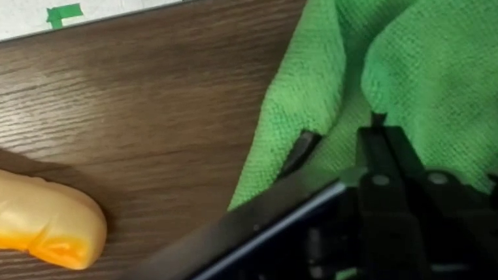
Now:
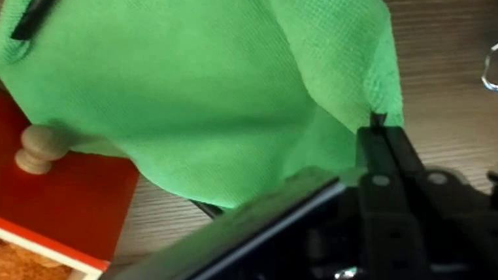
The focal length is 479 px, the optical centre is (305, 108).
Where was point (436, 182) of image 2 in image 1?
on the gripper
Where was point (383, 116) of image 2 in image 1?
moved
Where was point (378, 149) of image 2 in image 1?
on the gripper
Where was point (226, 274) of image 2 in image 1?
on the gripper
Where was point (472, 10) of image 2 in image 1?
out of view
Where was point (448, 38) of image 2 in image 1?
out of view
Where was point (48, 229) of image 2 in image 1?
out of view
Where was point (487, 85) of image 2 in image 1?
out of view
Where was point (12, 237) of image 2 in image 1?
out of view
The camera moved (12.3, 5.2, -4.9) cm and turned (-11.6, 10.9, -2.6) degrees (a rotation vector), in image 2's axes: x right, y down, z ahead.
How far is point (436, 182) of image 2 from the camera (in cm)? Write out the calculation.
In image 1: it moves with the camera, so can't triangulate
Depth ≈ 12.8 cm
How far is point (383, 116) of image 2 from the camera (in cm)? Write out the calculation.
In image 1: it moved, so can't triangulate
Depth ≈ 17.0 cm
